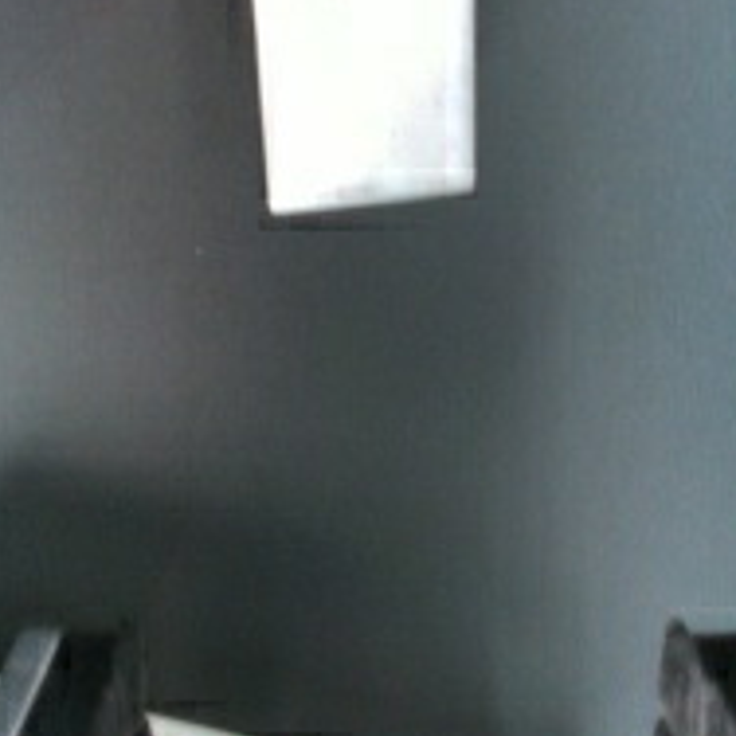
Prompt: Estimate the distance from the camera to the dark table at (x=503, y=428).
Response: 13.3 cm

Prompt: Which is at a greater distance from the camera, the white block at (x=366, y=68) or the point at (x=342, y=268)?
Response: the point at (x=342, y=268)

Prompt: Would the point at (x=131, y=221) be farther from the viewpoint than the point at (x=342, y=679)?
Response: no

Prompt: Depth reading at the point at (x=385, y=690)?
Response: 14.6 cm

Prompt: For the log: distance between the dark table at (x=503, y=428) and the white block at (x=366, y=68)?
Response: 6.3 cm

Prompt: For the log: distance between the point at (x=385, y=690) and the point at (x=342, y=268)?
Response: 5.9 cm

